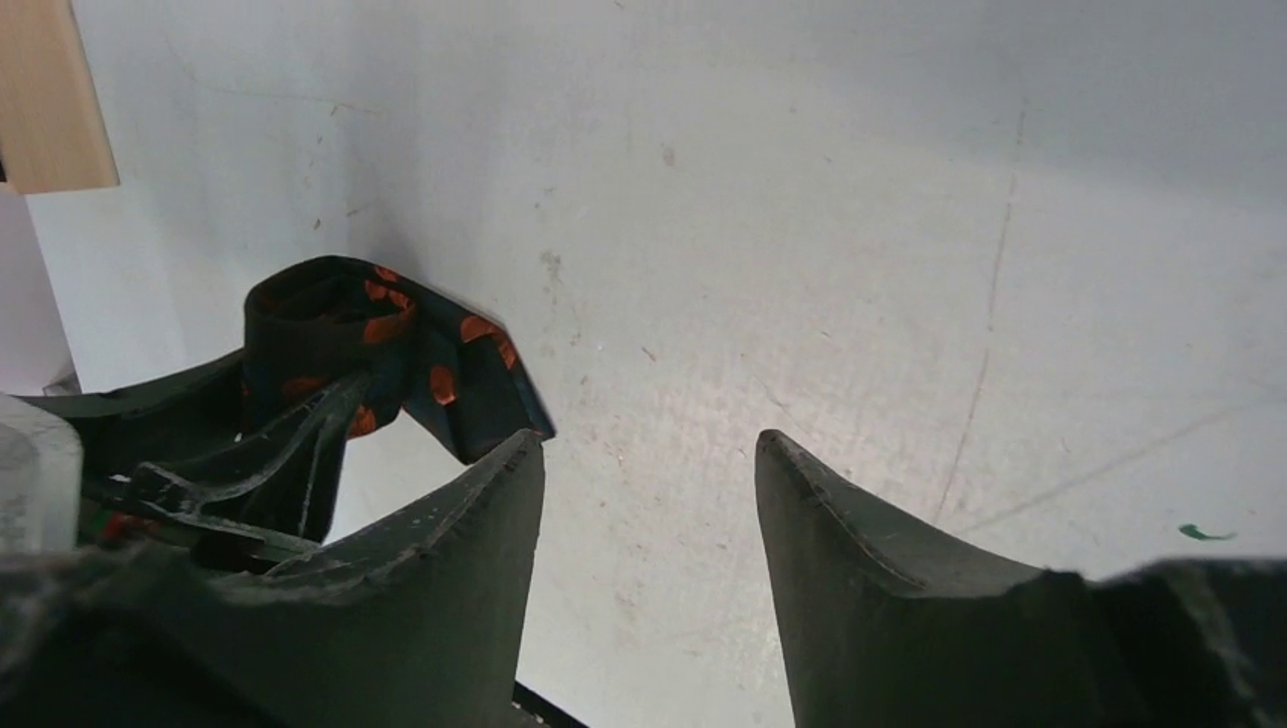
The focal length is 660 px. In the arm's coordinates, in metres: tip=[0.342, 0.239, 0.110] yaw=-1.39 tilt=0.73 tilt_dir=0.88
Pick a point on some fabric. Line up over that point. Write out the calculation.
Fabric: pixel (342, 317)
Where the gripper would land: (794, 327)
Offset right in the image ≈ -0.194 m
Offset up in the image ≈ -0.010 m
Image right, in the arm's axes = (cos(yaw), sin(yaw)) = (cos(-1.39), sin(-1.39)) = (0.180, -0.984)
Image up, in the arm's axes = (-sin(yaw), cos(yaw)) = (0.984, 0.180)
Move = offset right * image right + offset up * image up = -0.194 * (0.180, -0.984) + (-0.010) * (0.984, 0.180) = (-0.045, 0.189) m
New position = tip + move = (0.342, 0.239) + (-0.045, 0.189) = (0.297, 0.428) m
Length of the move = sqrt((-0.045)^2 + 0.189^2) = 0.194 m
Already lined up (within 0.02 m)? 0.194 >= 0.02, so no
